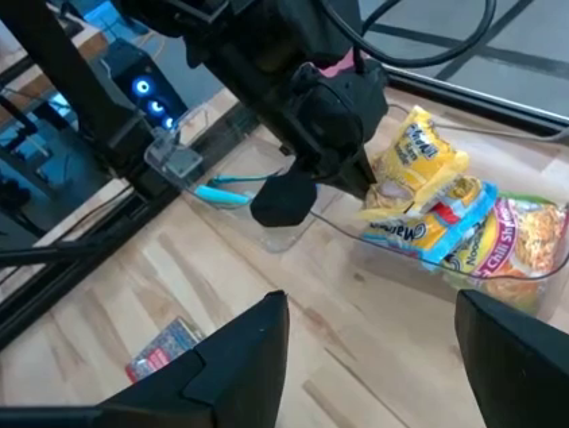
Along the approach direction, how far must the gripper still advance to reach the chip bag @ [511, 247]? Use a full sentence.
The fingertips would draw even with the chip bag @ [511, 247] after a forward move of 282 millimeters.
Where's the yellow snack bag @ [418, 168] relative to the claw, left or right? Use a full sentence.
The side of the gripper that the yellow snack bag @ [418, 168] is on is the right.
What depth would a depth sensor at the camera report for the yellow snack bag @ [418, 168]? Tell me briefly.
The yellow snack bag @ [418, 168] sits 415 millimeters from the camera.
